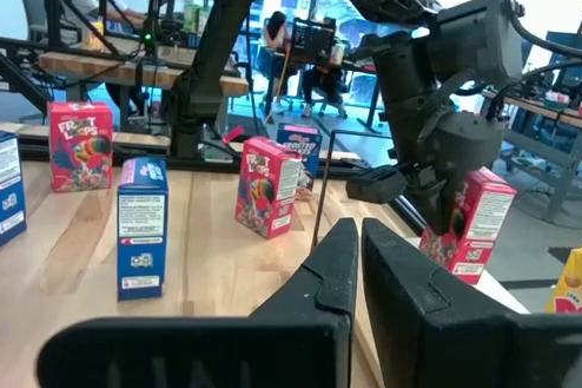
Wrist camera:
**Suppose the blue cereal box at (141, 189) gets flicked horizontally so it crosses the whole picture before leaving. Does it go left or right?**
Right.

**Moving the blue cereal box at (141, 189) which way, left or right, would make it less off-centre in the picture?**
Right.

